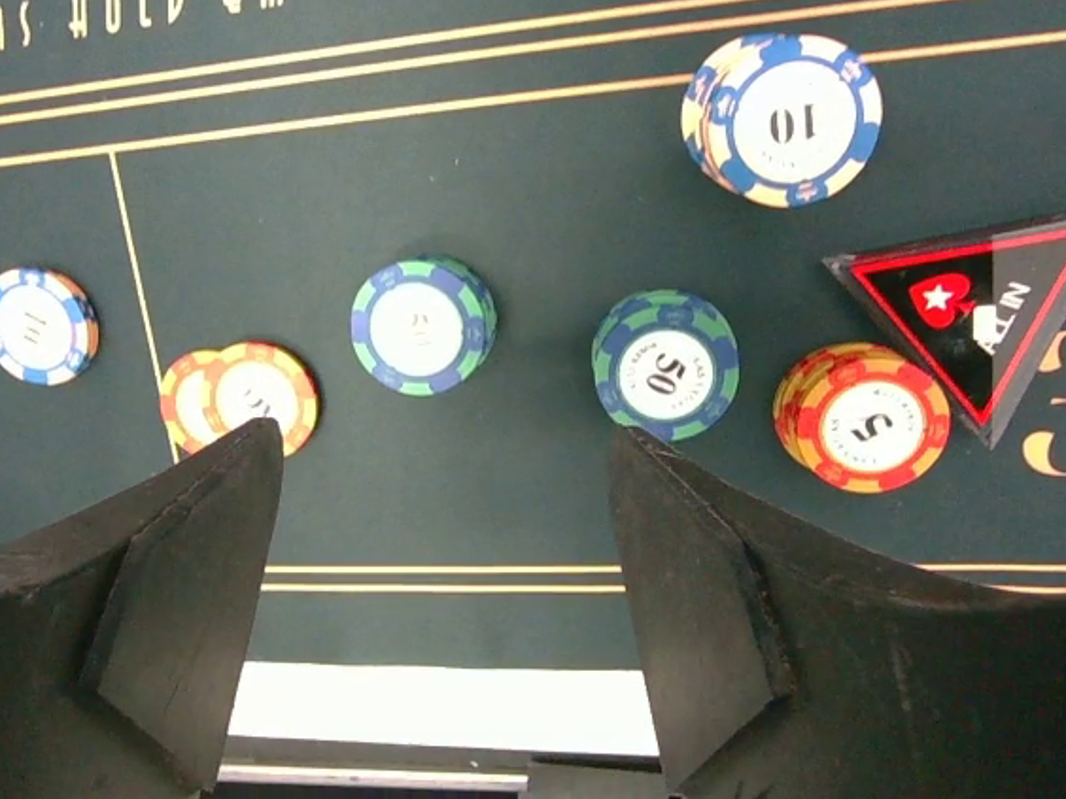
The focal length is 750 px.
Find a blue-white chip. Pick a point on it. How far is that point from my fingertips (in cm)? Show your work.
Where the fingertips would meet: pixel (444, 436), depth ≈ 14.9 cm
Blue-white chip: pixel (36, 316), depth ≈ 24.7 cm
Forward = object depth - fingertip depth = 24.7 - 14.9 = 9.8 cm
Right of the fingertips ≈ -13.8 cm
Down from the fingertips ≈ -2.8 cm
Straight-line distance = sqrt(forward^2 + right^2 + down^2) = sqrt(9.8^2 + (-13.8)^2 + (-2.8)^2) = 17.2 cm
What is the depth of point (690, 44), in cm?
20.0
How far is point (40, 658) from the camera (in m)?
0.063
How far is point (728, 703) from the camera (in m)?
0.086
